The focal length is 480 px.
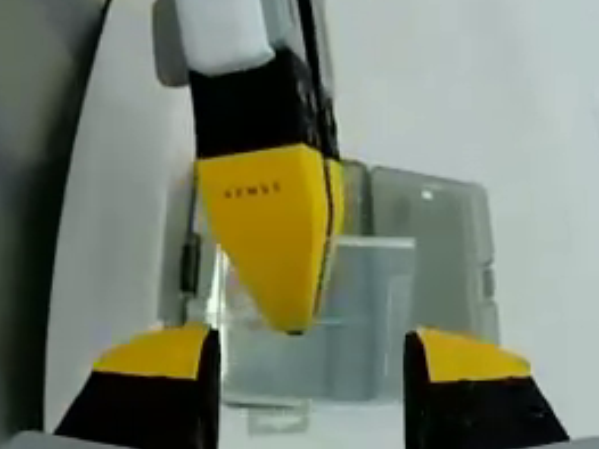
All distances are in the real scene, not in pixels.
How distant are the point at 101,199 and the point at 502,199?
33.9 cm

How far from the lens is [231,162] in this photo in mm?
107

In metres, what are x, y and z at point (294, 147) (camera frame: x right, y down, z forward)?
(-0.001, -0.017, 0.104)

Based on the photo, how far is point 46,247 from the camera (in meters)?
0.29

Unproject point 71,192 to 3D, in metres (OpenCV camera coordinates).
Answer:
(-0.147, -0.015, 0.289)

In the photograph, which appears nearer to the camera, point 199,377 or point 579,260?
point 199,377

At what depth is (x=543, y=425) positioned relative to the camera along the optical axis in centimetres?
6.9

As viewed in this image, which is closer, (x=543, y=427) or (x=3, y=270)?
(x=543, y=427)

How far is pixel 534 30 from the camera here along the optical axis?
0.52 metres

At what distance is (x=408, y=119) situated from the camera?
15.87 inches

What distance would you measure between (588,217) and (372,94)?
0.29 m

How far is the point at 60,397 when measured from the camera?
0.848ft

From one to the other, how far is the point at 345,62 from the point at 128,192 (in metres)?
0.21

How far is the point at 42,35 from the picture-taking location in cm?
26.7

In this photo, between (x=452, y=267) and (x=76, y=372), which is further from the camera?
(x=452, y=267)

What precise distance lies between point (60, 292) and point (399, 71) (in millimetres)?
332

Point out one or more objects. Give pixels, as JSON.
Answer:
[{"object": "clear divider", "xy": [367, 242]}]

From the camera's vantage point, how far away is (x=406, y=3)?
441 mm
